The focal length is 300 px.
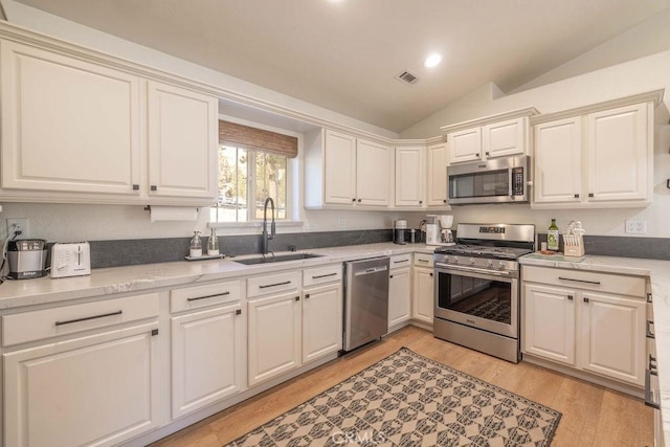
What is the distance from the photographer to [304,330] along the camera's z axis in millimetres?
2322

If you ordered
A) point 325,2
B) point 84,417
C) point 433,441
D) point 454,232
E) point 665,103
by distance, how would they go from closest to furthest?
1. point 84,417
2. point 433,441
3. point 325,2
4. point 665,103
5. point 454,232

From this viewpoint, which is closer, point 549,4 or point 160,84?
point 160,84

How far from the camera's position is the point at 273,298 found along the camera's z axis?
6.98 feet

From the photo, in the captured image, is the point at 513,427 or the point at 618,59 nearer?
the point at 513,427

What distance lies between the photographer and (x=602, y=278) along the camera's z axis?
2.16 meters

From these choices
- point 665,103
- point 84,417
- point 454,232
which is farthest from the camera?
point 454,232

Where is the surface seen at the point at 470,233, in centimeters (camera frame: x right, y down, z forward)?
(155, 12, 338)

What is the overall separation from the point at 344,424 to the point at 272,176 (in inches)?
87.2

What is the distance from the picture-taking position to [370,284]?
9.19 ft

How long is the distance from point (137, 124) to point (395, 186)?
2693mm

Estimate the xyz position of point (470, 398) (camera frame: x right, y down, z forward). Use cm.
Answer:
(95, 122, 206)

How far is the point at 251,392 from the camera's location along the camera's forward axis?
2098 millimetres

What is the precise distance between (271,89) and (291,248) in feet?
5.05

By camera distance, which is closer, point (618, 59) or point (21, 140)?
point (21, 140)

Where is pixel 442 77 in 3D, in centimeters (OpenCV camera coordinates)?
(113, -153, 311)

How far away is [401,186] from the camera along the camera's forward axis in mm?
3666

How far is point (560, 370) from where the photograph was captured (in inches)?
95.3

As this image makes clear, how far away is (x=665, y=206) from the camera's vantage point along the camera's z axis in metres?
2.41

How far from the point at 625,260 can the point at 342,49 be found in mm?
2906

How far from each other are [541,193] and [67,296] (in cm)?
352

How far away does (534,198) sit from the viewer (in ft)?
9.22

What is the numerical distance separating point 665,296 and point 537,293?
3.84 ft
